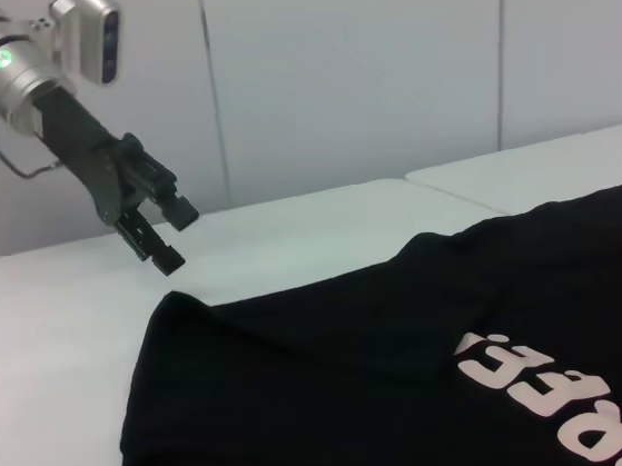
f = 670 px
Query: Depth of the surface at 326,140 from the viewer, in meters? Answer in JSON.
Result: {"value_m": 0.899}
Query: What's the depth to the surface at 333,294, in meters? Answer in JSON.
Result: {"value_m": 0.527}
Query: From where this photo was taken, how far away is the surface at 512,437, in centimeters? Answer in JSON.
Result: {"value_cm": 35.1}
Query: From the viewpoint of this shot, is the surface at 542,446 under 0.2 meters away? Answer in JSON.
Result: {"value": false}
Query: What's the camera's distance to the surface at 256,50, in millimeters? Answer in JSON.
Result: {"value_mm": 843}
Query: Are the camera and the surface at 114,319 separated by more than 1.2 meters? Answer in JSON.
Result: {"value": false}
